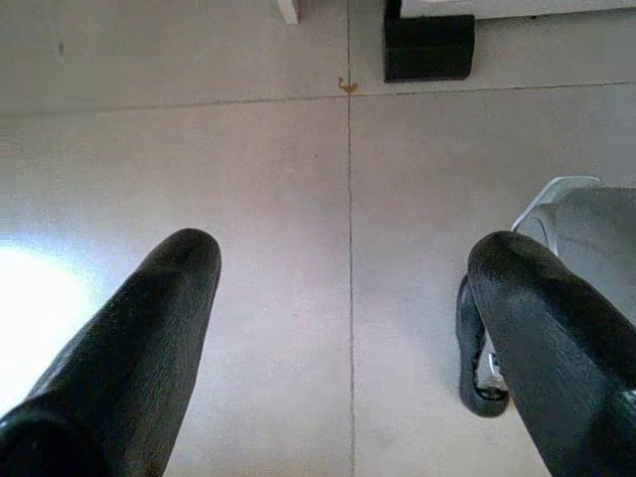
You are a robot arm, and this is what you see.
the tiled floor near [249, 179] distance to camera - 23 inches.
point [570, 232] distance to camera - 9 inches.
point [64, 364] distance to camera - 2 inches.
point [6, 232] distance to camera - 25 inches.
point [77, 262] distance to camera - 24 inches.
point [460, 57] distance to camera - 21 inches.
